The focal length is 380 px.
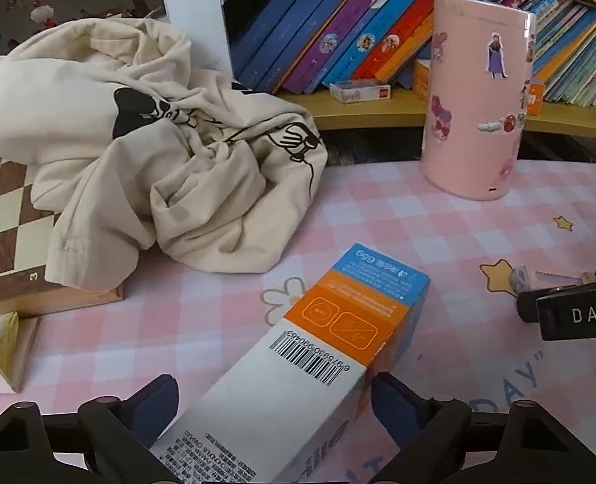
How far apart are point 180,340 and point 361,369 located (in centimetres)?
11.9

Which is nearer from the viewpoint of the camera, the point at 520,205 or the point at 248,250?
the point at 248,250

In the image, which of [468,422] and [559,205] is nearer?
[468,422]

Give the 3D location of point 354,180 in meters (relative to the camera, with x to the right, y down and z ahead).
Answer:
(0.048, -0.054, 0.324)

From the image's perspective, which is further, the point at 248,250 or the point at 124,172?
the point at 248,250

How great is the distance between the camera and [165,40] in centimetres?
23.8

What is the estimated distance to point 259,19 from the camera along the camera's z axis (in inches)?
13.02

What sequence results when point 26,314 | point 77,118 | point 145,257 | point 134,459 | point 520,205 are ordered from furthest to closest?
point 520,205, point 145,257, point 26,314, point 77,118, point 134,459

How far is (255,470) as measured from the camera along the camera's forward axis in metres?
0.10

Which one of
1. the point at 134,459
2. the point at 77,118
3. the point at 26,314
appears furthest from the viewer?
the point at 26,314

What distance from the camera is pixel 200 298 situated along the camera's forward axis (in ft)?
0.75

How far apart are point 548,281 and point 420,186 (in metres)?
0.14

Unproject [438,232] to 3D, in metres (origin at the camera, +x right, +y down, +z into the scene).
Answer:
(0.103, -0.009, 0.266)

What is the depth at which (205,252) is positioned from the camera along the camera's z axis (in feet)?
0.80

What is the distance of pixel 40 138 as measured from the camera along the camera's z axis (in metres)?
0.18

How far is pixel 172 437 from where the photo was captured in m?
0.11

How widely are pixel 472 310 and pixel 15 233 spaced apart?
0.967 ft

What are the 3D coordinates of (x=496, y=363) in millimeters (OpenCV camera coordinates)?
(110, 63, 181)

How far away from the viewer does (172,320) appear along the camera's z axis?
217 mm

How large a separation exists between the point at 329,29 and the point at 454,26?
0.508ft

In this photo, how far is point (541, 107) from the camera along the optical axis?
1.161 feet

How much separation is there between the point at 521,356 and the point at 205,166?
222 millimetres

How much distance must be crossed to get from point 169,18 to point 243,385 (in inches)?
10.35
